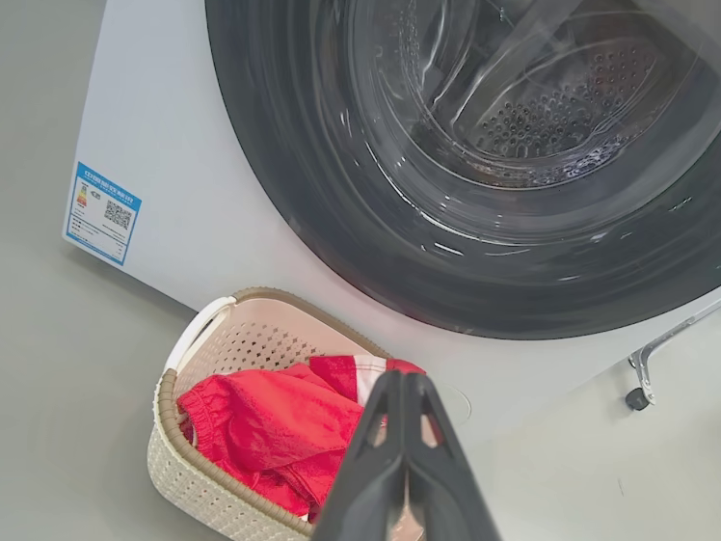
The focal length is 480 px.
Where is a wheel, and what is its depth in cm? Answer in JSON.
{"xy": [634, 399], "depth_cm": 116.3}
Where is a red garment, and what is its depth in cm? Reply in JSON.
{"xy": [275, 419], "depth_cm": 40.6}
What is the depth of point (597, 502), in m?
0.843
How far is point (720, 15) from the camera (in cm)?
31.5
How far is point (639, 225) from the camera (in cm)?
38.7
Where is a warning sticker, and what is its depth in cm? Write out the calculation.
Pixel: (103, 213)
Edge pixels: (71, 198), (132, 230)
Span in the image = sqrt((132 - 71)**2 + (230 - 198)**2) = 69 px
True span ~ 6.8 cm
Depth = focal length * true span / span in the image = 480 * 6.8 / 69 = 47.3 cm
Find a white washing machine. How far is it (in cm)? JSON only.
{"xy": [501, 153], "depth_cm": 42.0}
